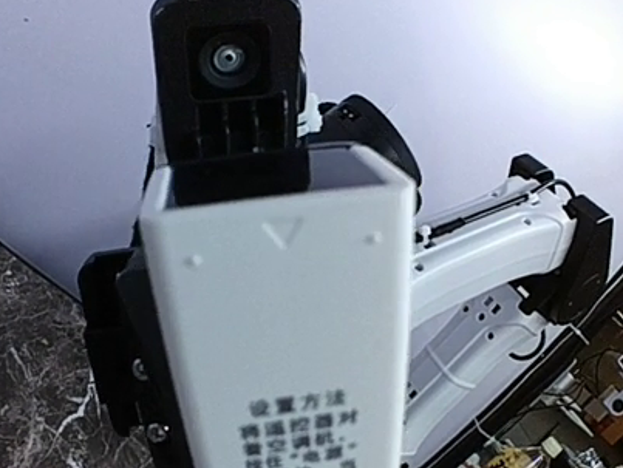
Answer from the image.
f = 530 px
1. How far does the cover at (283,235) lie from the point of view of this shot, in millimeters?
The cover at (283,235) lies at roughly 54 mm from the camera.
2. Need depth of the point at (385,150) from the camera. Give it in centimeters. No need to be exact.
The point at (385,150) has a depth from the camera of 24 cm.
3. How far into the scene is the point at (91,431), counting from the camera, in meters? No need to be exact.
The range from the camera to the point at (91,431) is 0.44 m.
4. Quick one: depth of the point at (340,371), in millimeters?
Looking through the camera, the point at (340,371) is about 61 mm away.
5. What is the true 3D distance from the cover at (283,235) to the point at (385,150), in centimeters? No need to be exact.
A straight line from the cover at (283,235) to the point at (385,150) would be 19 cm long.
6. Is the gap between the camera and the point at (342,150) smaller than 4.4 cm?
No.
